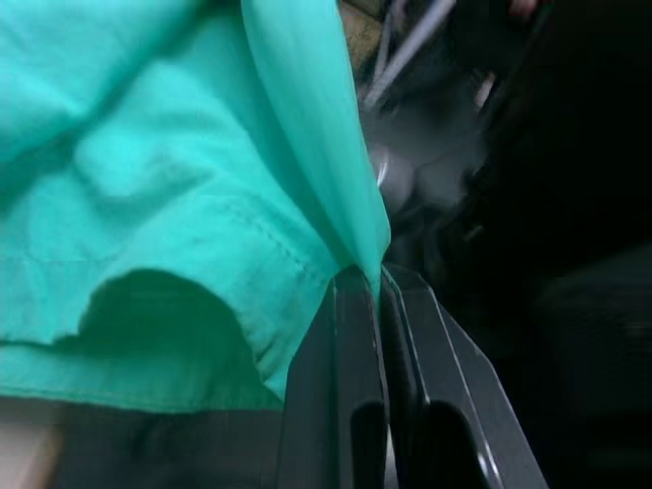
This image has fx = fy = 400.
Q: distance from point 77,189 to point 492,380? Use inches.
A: Measured in 3D, the distance from point 77,189 to point 492,380 is 4.5in.
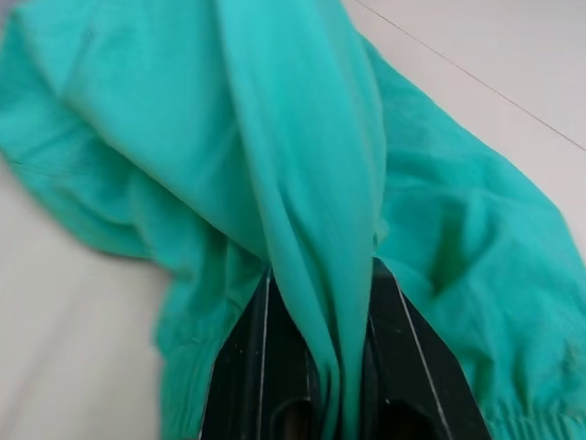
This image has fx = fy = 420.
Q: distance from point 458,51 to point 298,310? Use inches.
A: Measured in 3D, the distance from point 458,51 to point 298,310 is 12.9in.
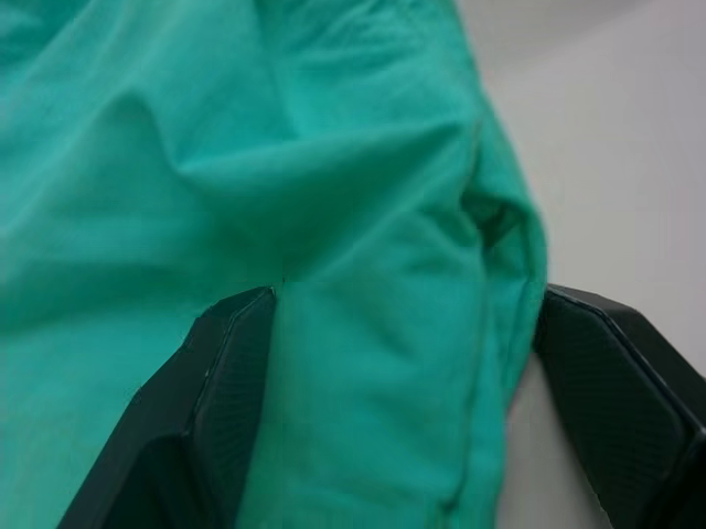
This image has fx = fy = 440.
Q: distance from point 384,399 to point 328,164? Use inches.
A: Measured in 3D, the distance from point 384,399 to point 328,164 is 1.8in.
